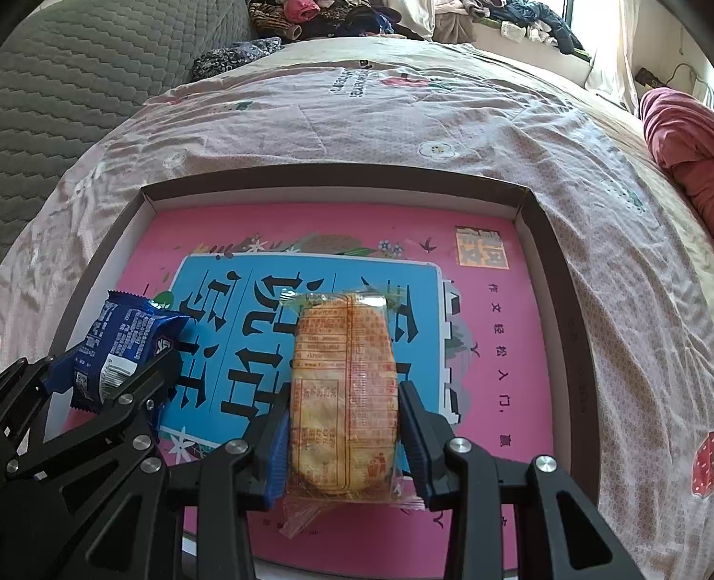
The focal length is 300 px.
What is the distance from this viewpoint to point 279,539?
85 mm

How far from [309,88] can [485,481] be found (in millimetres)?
423

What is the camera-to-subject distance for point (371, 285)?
5.95 inches

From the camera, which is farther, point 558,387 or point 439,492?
point 558,387

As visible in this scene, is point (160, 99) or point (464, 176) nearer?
point (464, 176)

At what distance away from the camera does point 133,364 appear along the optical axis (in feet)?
0.358

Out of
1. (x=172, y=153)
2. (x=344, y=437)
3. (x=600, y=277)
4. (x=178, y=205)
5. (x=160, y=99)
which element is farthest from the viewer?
(x=160, y=99)

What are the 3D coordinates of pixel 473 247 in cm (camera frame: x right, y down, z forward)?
(6.8, -2.6, 16.4)

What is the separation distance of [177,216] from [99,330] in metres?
0.109

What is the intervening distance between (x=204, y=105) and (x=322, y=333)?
1.416ft

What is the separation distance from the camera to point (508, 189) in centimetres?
16.3

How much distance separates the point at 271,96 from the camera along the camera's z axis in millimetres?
319

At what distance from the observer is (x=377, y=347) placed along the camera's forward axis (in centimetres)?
10.4

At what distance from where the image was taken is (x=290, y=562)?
0.261 ft

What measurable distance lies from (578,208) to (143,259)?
333mm

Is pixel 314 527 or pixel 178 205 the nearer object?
pixel 314 527

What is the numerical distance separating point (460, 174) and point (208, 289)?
164mm

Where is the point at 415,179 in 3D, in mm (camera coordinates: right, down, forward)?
(36, -70, 176)

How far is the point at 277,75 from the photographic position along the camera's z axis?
392mm

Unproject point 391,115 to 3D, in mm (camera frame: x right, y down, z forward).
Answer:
(35, -174, 259)

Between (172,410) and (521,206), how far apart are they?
0.232m

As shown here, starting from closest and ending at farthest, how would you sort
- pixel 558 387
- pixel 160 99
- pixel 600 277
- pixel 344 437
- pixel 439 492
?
pixel 439 492, pixel 344 437, pixel 558 387, pixel 600 277, pixel 160 99

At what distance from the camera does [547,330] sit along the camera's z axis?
0.130m
